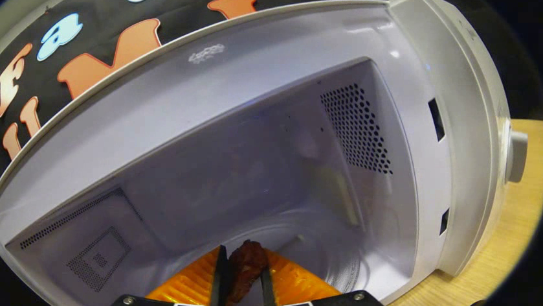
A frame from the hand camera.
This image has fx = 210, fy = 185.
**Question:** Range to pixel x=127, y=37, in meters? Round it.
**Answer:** Roughly 0.37m from the viewpoint.

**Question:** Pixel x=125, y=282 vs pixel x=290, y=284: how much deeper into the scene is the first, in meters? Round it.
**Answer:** I'd say 0.07m.

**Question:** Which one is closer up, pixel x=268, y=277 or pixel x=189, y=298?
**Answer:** Pixel x=189, y=298.

